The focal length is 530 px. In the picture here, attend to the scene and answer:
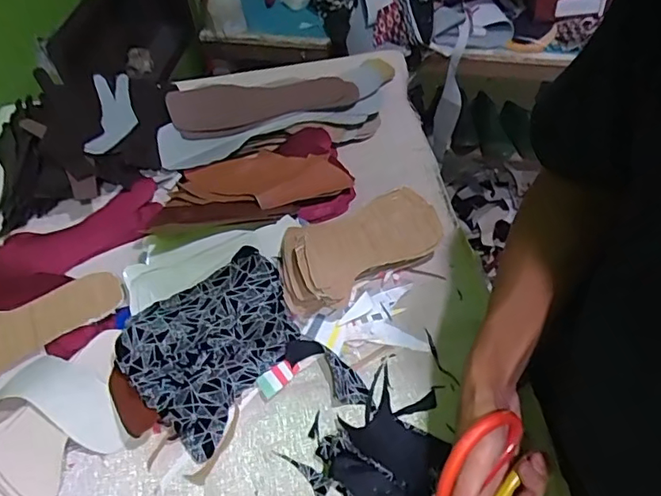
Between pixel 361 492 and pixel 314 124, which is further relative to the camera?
pixel 314 124

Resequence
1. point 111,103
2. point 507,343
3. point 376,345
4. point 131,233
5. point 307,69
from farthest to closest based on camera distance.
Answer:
1. point 307,69
2. point 111,103
3. point 131,233
4. point 376,345
5. point 507,343

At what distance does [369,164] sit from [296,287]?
0.223 meters

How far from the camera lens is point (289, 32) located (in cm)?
105.4

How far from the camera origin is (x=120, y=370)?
50.1 cm

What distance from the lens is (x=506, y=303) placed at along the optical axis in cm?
43.0

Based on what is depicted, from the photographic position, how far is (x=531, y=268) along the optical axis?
1.400ft

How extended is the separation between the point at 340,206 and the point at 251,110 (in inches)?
7.06

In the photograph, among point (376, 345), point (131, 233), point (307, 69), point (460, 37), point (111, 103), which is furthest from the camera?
point (460, 37)

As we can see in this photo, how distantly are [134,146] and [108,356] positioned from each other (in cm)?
27.0

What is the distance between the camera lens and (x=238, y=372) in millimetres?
533

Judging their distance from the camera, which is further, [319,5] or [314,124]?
[319,5]

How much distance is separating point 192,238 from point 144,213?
0.104 metres

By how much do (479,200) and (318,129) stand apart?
36.11 inches

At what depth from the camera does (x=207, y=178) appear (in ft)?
2.152

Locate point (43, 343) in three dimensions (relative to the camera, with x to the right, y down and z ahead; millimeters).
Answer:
(-301, 100, 552)

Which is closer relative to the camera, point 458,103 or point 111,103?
point 111,103

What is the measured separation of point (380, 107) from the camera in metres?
0.740

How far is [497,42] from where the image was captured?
3.338 feet

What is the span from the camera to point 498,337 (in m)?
0.428

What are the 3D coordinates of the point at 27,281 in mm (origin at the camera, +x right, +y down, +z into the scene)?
(-347, 39, 604)

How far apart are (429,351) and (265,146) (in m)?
0.344

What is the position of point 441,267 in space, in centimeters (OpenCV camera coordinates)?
(12.8, 2.2, 60.8)
